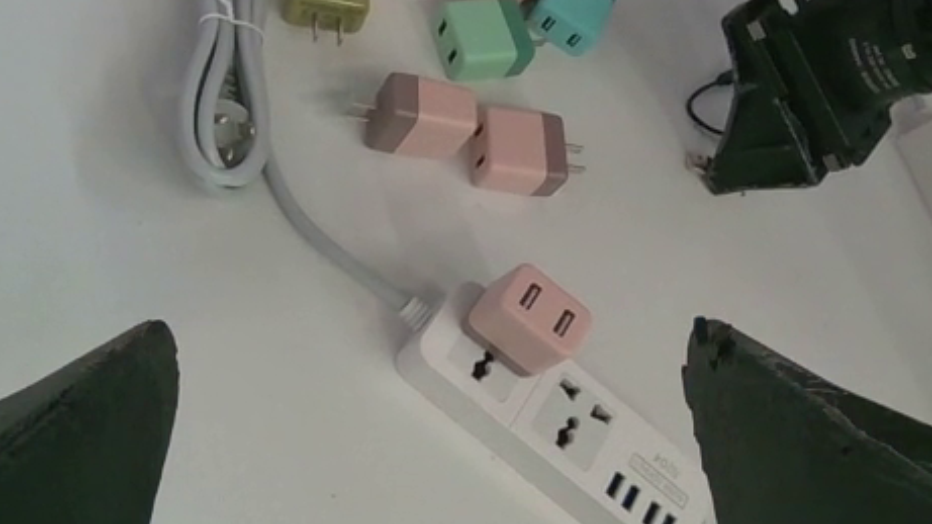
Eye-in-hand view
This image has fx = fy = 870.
### A stop to keep the white power strip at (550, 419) from being dragged toward the gripper should go on which side of the white power strip, left or right, in the camera's view?
left

### Reading the photo row by row from the top, which of the pink plug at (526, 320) or the white power strip would you reach first?
the pink plug

